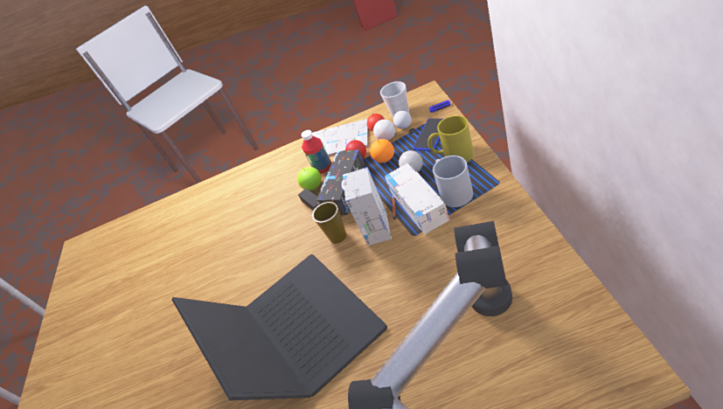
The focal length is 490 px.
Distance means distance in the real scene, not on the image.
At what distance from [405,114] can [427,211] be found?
44.8cm

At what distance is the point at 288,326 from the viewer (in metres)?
1.166

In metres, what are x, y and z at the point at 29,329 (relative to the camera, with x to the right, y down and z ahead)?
(-1.625, 0.613, 2.425)

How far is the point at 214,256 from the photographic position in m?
1.436

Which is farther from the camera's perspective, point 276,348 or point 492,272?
point 276,348

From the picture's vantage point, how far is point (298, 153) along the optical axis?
5.445ft

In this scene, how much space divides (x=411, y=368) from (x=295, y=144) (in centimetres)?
105.0

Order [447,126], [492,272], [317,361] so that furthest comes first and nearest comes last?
1. [447,126]
2. [317,361]
3. [492,272]

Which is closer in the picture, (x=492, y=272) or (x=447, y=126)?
(x=492, y=272)

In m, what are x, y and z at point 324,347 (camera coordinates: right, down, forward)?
(-0.081, 0.316, 1.096)

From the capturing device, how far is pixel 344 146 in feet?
5.199

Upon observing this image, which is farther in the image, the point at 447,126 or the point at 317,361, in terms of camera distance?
the point at 447,126

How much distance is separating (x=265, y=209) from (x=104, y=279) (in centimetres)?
54.1

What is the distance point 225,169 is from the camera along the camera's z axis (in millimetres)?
2855

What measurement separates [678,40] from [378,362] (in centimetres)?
82.3

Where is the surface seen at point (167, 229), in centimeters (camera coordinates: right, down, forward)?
(-62.6, 8.0, 159.7)

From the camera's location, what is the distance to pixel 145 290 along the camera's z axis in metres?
1.428

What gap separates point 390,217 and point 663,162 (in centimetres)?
63.9

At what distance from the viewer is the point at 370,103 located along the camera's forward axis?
2858 mm

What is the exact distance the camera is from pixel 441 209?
121.5 centimetres

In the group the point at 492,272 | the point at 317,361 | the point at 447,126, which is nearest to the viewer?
the point at 492,272

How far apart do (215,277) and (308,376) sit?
46.1 cm

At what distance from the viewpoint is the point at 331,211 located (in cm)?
130.7
